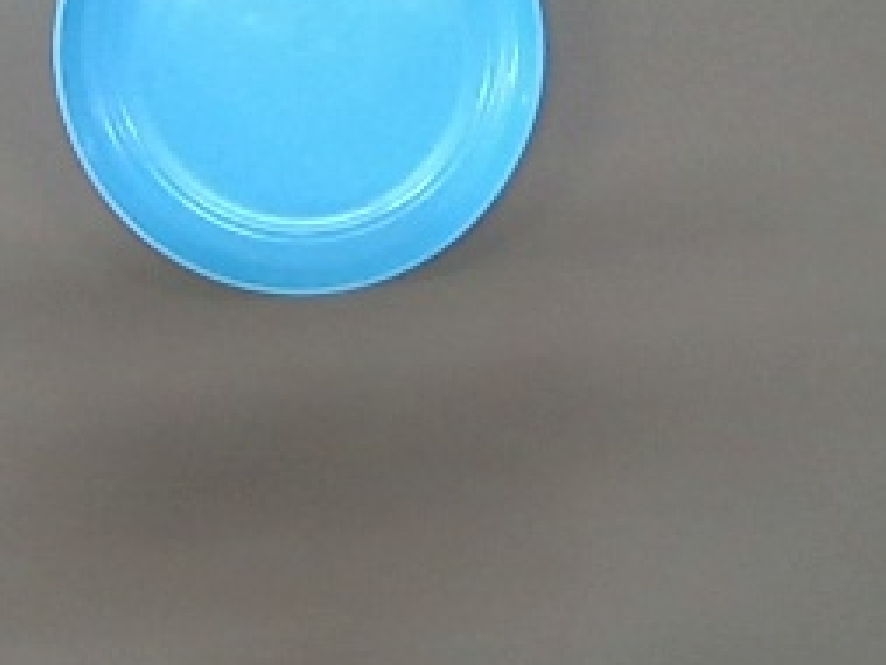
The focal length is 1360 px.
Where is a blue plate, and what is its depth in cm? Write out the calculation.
Pixel: (295, 40)
Endpoints: (54, 50), (541, 50)
Span in pixels = 541 - 54 = 487 px
Actual span: about 19.6 cm
Depth = focal length * actual span / span in pixels = 1360 * 19.6 / 487 = 54.7 cm
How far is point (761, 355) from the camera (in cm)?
59.7
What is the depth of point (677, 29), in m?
0.568
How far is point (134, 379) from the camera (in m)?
0.599
